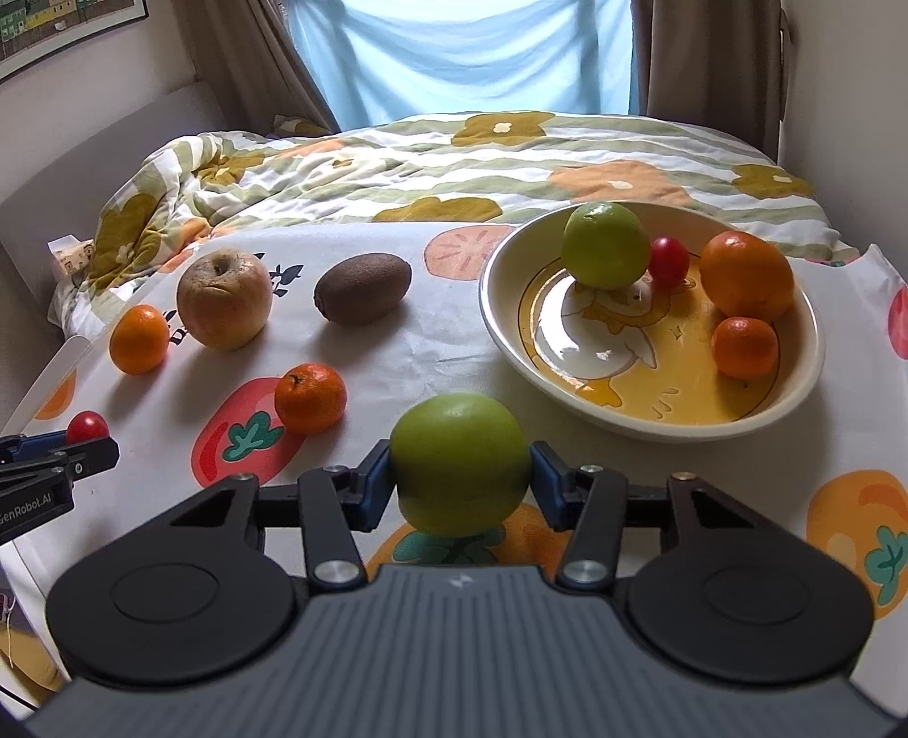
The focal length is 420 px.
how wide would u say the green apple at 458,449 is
Around 4.1 cm
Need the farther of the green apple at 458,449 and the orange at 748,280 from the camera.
The orange
